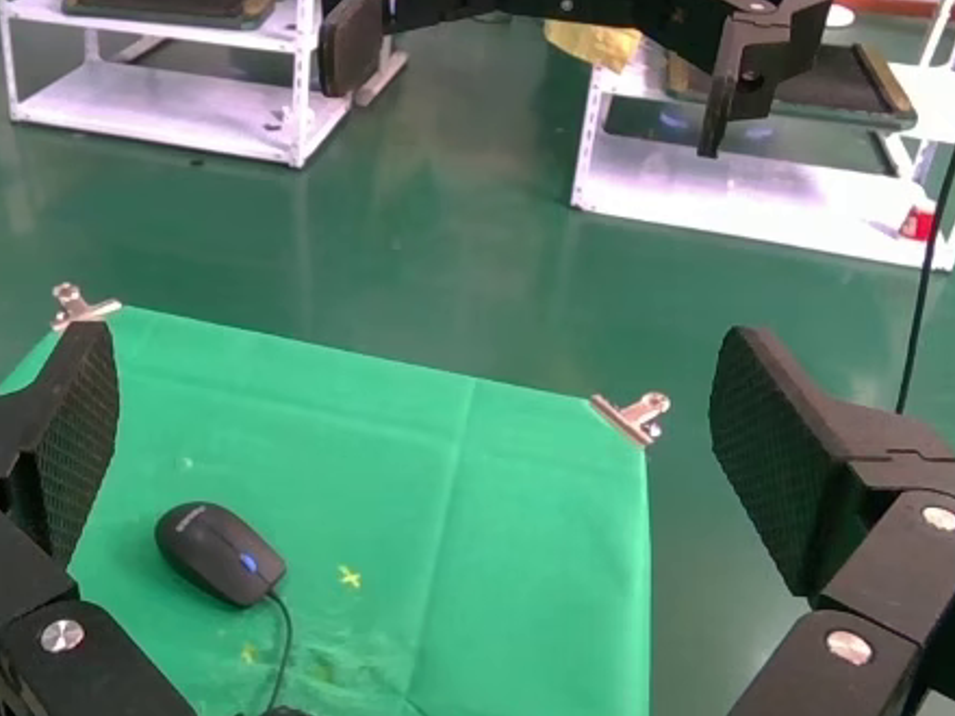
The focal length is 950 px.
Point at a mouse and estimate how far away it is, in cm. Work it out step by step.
Position in the image: (211, 545)
Opposite edges: (170, 513), (267, 593)
Span in pixels = √((267 - 170)² + (593 - 513)²) = 126 px
Physical span ≈ 9.1 cm
Depth = focal length · physical span / span in pixels = 950 · 9.1 / 126 = 68.6 cm
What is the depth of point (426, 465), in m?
0.81
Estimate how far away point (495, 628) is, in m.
0.68
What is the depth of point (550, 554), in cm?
73.3
